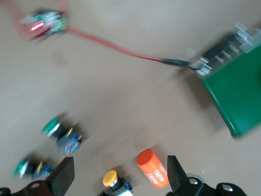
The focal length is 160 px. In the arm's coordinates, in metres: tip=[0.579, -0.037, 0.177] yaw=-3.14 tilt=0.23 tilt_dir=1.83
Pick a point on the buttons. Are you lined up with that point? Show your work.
Buttons: at (62, 136)
Going straight down, the gripper lands at: (121, 102)
Error right in the image ≈ -0.124 m
Error up in the image ≈ -0.059 m
Image right, in the arm's axes = (cos(yaw), sin(yaw)) = (cos(-3.14), sin(-3.14)) = (-1.000, -0.002)
Image up, in the arm's axes = (-sin(yaw), cos(yaw)) = (0.002, -1.000)
Move = error right · image right + error up · image up = -0.124 · (-1.000, -0.002) + (-0.059) · (0.002, -1.000) = (0.124, 0.059) m
New position = tip + move = (0.579, -0.037) + (0.124, 0.059) = (0.703, 0.022) m
Distance to move = √(0.124² + 0.059²) = 0.137 m
Lined up (within 0.02 m)? 0.137 ≥ 0.02, so no
